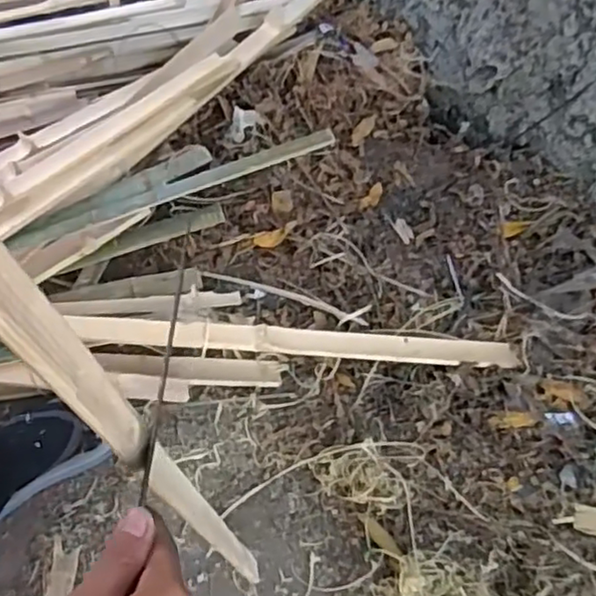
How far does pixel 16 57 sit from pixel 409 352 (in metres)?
0.687

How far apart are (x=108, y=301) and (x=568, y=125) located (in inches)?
24.72

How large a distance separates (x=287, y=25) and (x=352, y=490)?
2.160 feet

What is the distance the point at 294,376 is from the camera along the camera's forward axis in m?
0.826

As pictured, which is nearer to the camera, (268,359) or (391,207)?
(268,359)

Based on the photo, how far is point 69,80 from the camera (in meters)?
0.969

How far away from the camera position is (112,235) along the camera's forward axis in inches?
33.26

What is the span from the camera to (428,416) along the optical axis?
30.67 inches

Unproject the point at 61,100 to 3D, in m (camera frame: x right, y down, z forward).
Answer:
(-0.338, -0.277, 0.937)

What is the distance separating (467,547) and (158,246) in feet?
1.778

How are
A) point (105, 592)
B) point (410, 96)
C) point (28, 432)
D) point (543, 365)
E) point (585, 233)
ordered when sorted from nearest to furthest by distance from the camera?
point (105, 592) < point (28, 432) < point (543, 365) < point (585, 233) < point (410, 96)

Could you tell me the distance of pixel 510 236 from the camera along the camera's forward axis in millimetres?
916

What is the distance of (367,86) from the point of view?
0.989 metres

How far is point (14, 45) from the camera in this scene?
938 millimetres

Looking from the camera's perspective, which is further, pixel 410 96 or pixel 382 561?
pixel 410 96

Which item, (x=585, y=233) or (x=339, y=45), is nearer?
(x=585, y=233)

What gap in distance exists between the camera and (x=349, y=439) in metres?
0.798

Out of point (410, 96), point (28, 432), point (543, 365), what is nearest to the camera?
point (28, 432)

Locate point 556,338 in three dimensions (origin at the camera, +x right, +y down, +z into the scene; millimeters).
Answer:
(293, 52, 793)

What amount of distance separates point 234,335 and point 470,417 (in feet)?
0.997

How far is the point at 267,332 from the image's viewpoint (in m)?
0.776

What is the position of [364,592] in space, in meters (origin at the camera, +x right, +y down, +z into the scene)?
(0.075, 0.331, 0.705)

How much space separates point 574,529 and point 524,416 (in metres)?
0.135
